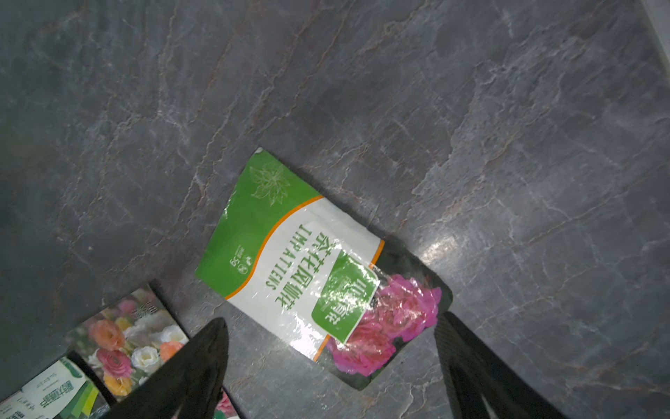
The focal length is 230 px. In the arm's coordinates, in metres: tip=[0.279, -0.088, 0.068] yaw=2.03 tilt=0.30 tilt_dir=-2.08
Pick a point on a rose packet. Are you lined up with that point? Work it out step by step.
Rose packet: at (336, 290)
Where the gripper would land: (346, 270)
Offset right in the picture: about -0.007 m
Offset up in the picture: about -0.013 m
Picture right, in the arm's axes = (cos(yaw), sin(yaw)) = (cos(2.03), sin(2.03)) = (-0.443, 0.896)
Picture up, in the arm's axes = (-sin(yaw), cos(yaw)) = (-0.896, -0.443)
Move = offset right * picture right + offset up * picture up = -0.007 * (-0.443, 0.896) + (-0.013) * (-0.896, -0.443) = (0.015, -0.001) m
Target = tip + move = (0.279, -0.088) + (0.015, -0.001) = (0.294, -0.089) m
Length of the move = sqrt(0.015^2 + (-0.001)^2) = 0.015 m
Lined up (within 0.02 m)? 0.015 < 0.02, so yes
